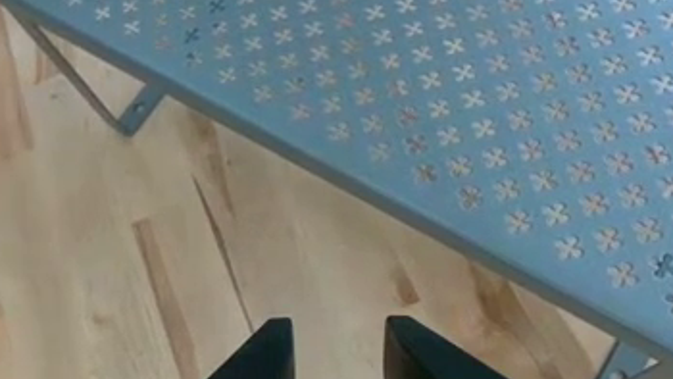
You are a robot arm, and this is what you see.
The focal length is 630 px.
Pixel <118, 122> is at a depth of 0.389 m.
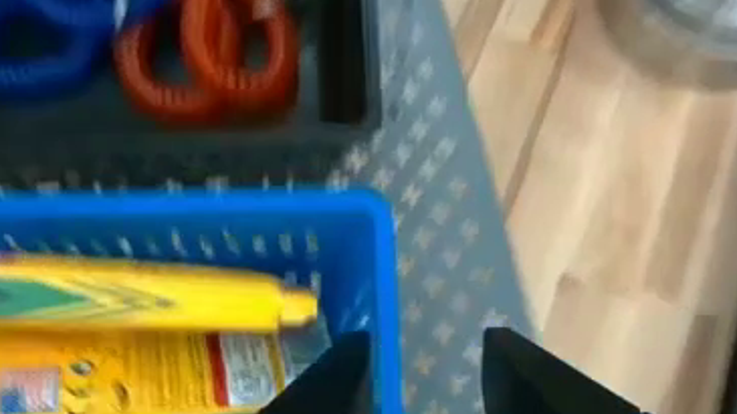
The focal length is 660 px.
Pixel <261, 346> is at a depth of 0.176 m.
